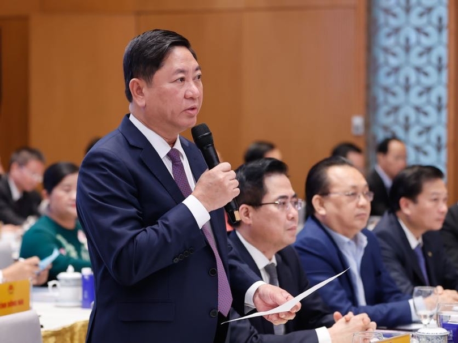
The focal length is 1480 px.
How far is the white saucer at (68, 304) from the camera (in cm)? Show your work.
Endpoints: (55, 304), (81, 304)
Physical size ≈ 11.7 cm
Apparent size = 81 − 55 = 26 px
Distance from the camera = focal length × physical size ÷ apparent size = 1480 × 11.7 ÷ 26 = 666.0 cm
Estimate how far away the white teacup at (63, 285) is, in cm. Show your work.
Endpoints: (69, 265), (69, 306)
Physical size ≈ 18.5 cm
Apparent size = 306 − 265 = 41 px
Distance from the camera = focal length × physical size ÷ apparent size = 1480 × 18.5 ÷ 41 = 667.8 cm
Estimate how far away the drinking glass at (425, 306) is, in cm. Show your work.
Endpoints: (424, 286), (424, 327)
Physical size ≈ 15.6 cm
Apparent size = 327 − 286 = 41 px
Distance from the camera = focal length × physical size ÷ apparent size = 1480 × 15.6 ÷ 41 = 563.1 cm
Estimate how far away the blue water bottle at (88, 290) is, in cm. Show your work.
Endpoints: (87, 267), (88, 308)
Physical size ≈ 18.0 cm
Apparent size = √((88 − 87)² + (308 − 267)²) = 41 px
Distance from the camera = focal length × physical size ÷ apparent size = 1480 × 18.0 ÷ 41 = 649.8 cm
